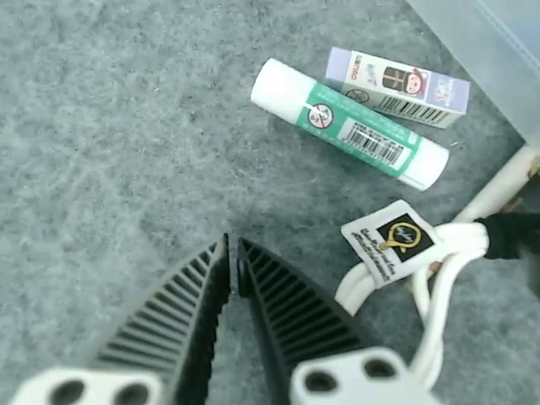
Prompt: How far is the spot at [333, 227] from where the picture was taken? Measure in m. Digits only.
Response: 0.146

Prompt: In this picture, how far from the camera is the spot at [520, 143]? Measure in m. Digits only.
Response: 0.152

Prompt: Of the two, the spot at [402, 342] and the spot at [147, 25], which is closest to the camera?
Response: spot at [402, 342]

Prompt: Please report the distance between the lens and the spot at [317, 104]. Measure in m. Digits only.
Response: 0.144

